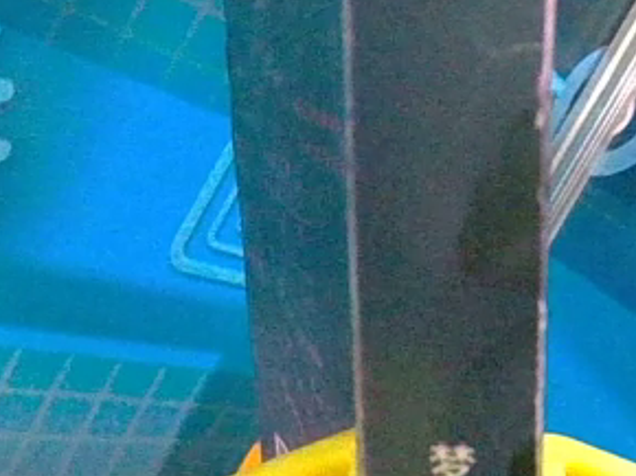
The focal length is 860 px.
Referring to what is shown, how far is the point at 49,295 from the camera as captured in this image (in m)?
0.575

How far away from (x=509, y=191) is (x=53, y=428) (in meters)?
0.625

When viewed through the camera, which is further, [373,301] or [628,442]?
[628,442]

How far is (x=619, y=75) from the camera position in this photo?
745 mm

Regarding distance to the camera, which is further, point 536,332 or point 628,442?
point 628,442

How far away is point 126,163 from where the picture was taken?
1.825ft

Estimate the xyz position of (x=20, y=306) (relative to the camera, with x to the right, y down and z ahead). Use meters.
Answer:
(-0.183, 0.041, 0.569)

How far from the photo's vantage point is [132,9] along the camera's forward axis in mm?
505

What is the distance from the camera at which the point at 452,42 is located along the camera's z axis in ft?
0.170

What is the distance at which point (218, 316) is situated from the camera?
666mm

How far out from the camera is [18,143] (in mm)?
512

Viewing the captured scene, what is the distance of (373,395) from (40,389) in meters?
0.588

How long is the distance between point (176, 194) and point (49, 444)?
20.1cm

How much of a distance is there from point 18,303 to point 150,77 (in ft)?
0.539

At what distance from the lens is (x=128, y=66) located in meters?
0.523

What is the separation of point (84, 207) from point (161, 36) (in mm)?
118

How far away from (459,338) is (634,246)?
72.3 cm

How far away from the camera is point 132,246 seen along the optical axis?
592 mm

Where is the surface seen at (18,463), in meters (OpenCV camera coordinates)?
(-0.202, 0.153, 0.633)

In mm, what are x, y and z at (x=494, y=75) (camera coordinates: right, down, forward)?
(11, -10, 52)
